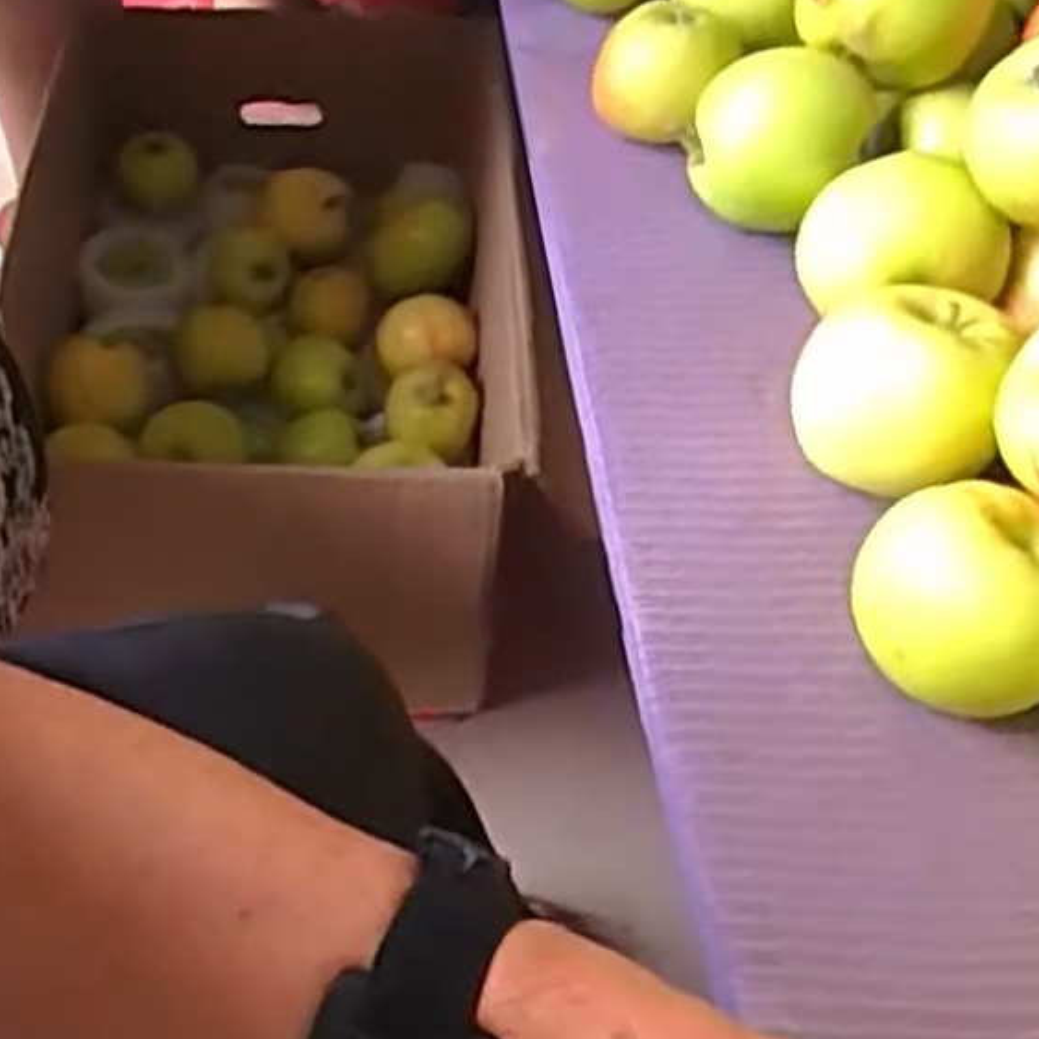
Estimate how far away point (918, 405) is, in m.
0.415
